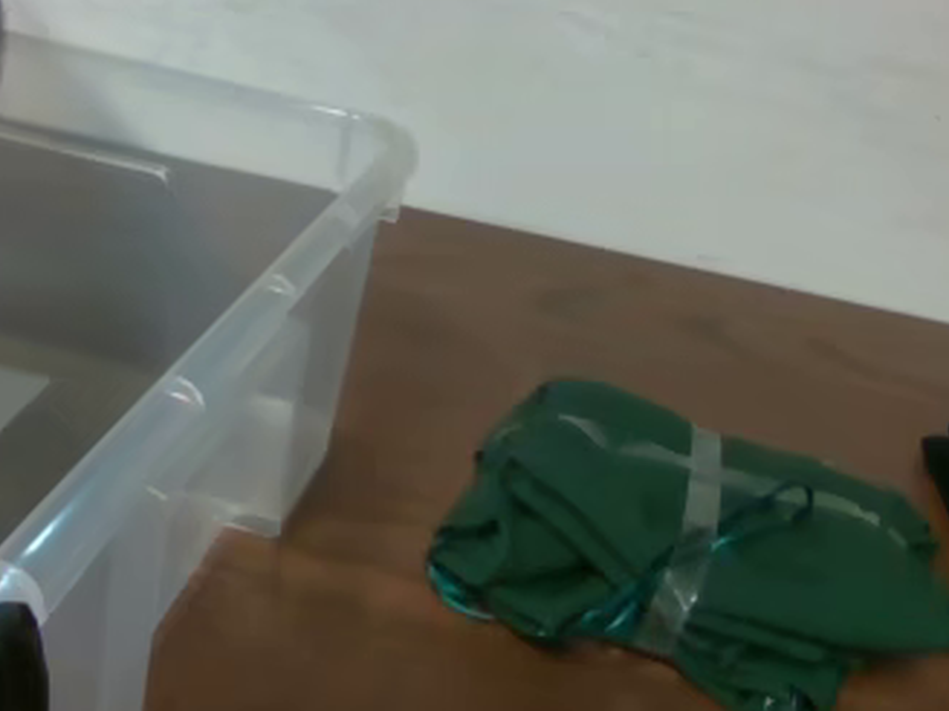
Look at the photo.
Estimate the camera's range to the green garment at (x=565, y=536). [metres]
approx. 0.314 m
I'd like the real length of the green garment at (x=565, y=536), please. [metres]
approx. 0.162 m
